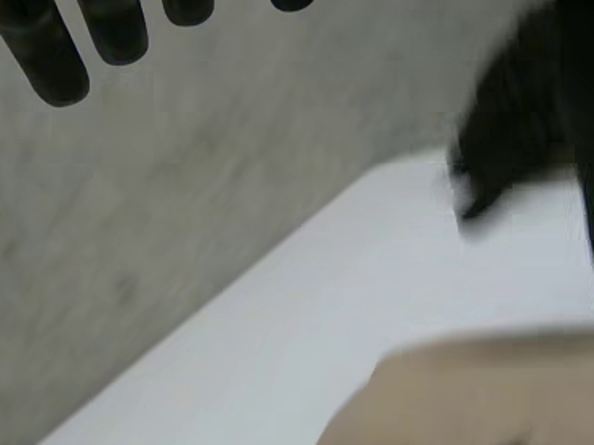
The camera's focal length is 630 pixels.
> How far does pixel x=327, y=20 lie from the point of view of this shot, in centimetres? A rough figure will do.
About 92 cm
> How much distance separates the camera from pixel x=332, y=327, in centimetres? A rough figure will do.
About 52 cm
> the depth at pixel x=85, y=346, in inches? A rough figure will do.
About 25 in
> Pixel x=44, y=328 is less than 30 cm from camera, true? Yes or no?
No
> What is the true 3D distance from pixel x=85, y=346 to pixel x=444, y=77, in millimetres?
About 768 mm
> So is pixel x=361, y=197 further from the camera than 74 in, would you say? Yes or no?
No
